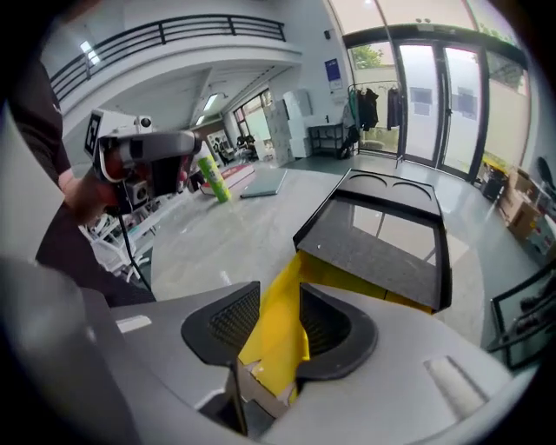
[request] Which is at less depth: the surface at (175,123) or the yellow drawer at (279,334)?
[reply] the yellow drawer at (279,334)
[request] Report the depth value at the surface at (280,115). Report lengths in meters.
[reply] 2.873 meters
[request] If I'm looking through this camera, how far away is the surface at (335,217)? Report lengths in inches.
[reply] 8.2 inches
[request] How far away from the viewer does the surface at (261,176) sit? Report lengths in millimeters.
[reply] 600 millimeters
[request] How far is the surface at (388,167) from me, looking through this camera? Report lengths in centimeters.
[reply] 189.3 centimeters
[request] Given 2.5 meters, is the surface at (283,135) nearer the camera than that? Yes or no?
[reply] no
